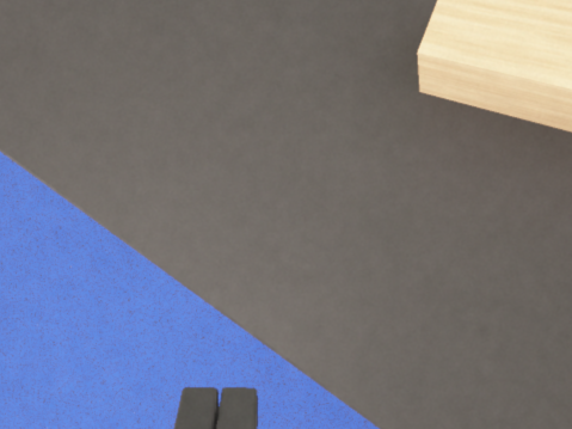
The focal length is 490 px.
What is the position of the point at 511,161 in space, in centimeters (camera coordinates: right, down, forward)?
(9.4, -2.2, 20.5)

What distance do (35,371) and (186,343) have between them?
479mm

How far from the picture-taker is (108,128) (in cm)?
26.5

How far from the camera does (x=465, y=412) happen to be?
7.86 inches

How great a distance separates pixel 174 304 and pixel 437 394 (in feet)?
3.728

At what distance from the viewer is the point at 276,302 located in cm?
22.6

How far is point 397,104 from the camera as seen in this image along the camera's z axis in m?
0.222

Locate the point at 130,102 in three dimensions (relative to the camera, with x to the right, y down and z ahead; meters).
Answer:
(-0.086, -0.062, 0.263)

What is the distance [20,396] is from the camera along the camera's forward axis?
1.370 m

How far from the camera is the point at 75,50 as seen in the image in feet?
0.913

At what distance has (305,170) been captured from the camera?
23.0 centimetres

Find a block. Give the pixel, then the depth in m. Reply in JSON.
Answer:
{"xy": [545, 47], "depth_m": 0.168}

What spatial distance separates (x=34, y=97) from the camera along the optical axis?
0.283 m
